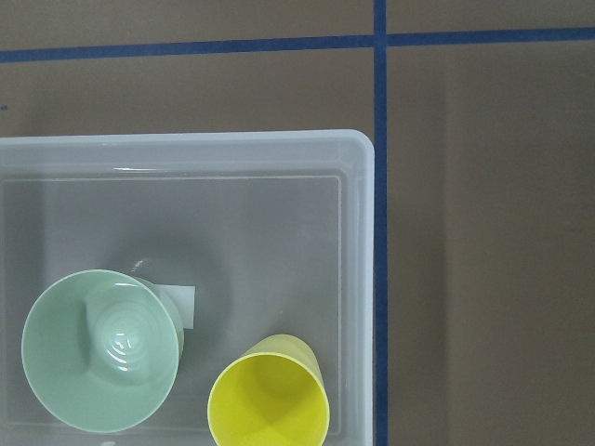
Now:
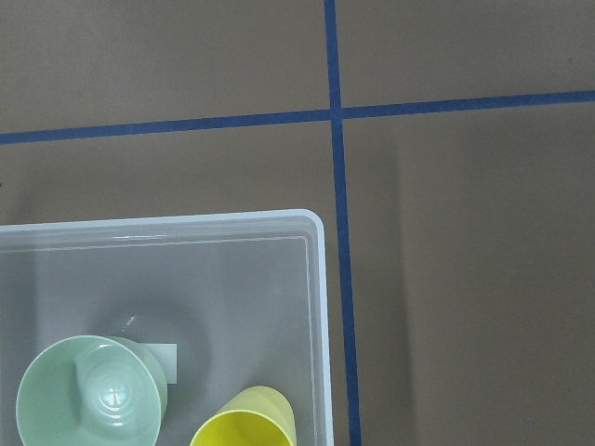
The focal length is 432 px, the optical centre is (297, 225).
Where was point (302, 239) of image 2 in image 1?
[336, 178]
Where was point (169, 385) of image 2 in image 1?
[186, 330]
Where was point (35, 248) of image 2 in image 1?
[43, 177]
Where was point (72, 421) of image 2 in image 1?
[81, 363]
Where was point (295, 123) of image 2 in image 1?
[333, 49]
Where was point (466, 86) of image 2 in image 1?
[526, 15]
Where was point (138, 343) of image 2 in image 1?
[153, 283]
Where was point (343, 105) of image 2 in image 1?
[388, 31]
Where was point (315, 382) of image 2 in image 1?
[343, 333]
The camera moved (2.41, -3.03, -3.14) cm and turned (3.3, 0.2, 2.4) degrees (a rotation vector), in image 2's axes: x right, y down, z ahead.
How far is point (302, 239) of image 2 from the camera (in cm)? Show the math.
Same point in image 1: (336, 178)
Lens distortion: small
With the camera's turn undone = (336, 178) rotated by (-3.3, -0.2, -2.4) degrees = (333, 202)
Parallax in y = 202 − 239 = -37 px
Pixels from centre = 202 − 225 = -23 px
Depth = (focal length × move down − pixels from centre × move ahead) ÷ parallax = (432 × (-3.03) − (-23) × (-3.14)) ÷ (-37) = (-1308.96 − 72.22) ÷ (-37) = -1381.18 ÷ (-37) = 37.3 cm
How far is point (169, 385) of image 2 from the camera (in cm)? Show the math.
Same point in image 1: (186, 330)
Lens distortion: small
With the camera's turn undone = (186, 330) rotated by (-3.3, -0.2, -2.4) degrees = (188, 362)
Parallax in y = 362 − 385 = -23 px
Pixels from centre = 362 − 225 = 137 px
Depth = (focal length × move down − pixels from centre × move ahead) ÷ parallax = (432 × (-3.03) − 137 × (-3.14)) ÷ (-23) = (-1308.96 − (-430.18)) ÷ (-23) = -878.78 ÷ (-23) = 38.2 cm
